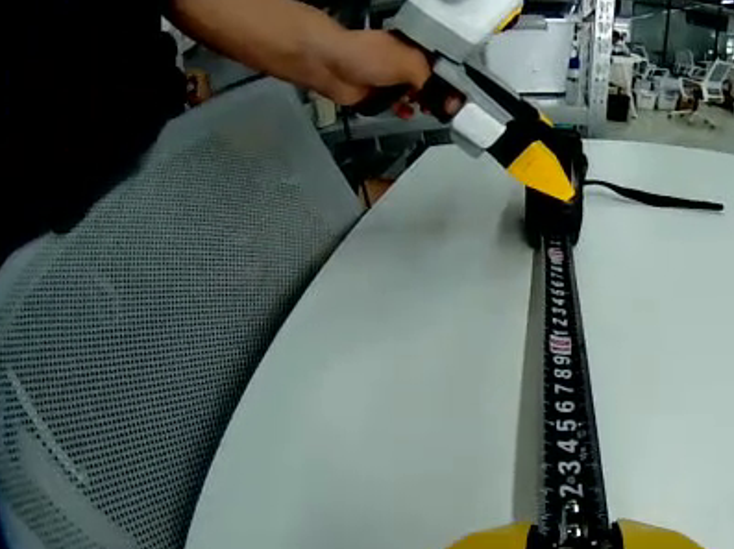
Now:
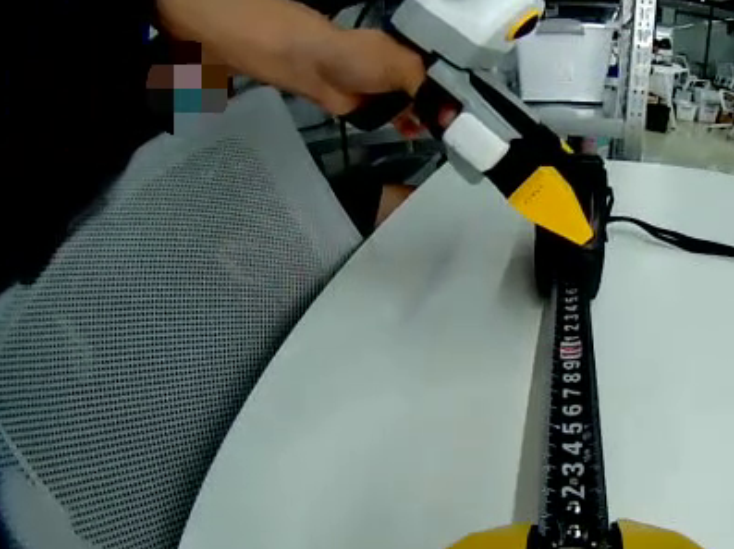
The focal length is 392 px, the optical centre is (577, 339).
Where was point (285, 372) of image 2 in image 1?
[305, 320]
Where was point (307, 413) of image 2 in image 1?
[332, 347]
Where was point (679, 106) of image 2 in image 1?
[639, 95]
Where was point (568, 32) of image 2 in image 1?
[532, 27]
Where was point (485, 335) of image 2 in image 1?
[488, 274]
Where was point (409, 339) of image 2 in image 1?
[421, 282]
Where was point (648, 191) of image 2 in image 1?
[619, 162]
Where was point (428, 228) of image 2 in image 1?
[422, 200]
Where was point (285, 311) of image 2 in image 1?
[294, 279]
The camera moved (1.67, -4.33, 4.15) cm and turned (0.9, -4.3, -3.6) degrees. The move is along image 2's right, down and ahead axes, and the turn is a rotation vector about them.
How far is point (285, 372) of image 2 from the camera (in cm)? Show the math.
Same point in image 1: (305, 320)
Lens distortion: too large to triangulate
Depth ≈ 20.8 cm
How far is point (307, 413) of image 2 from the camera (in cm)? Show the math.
Same point in image 1: (332, 347)
Lens distortion: too large to triangulate
Depth ≈ 18.6 cm
